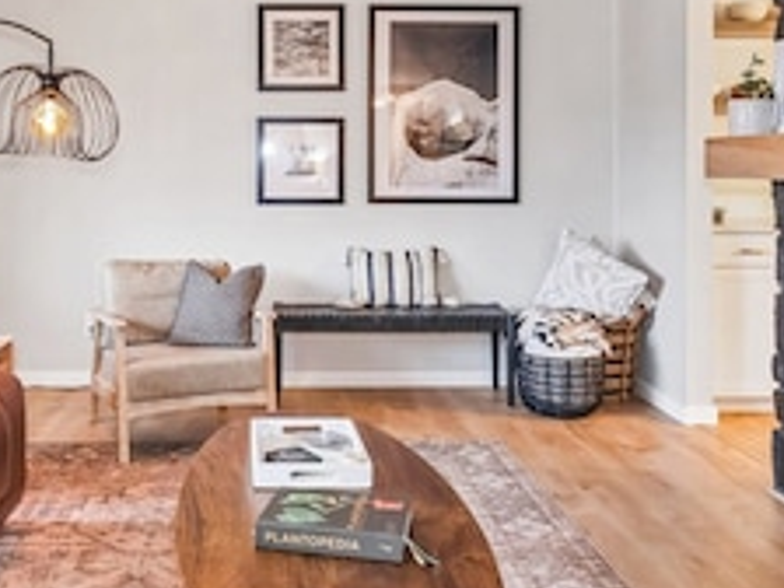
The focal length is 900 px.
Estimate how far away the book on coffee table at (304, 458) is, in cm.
228.7
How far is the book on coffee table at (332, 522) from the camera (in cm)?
178.2
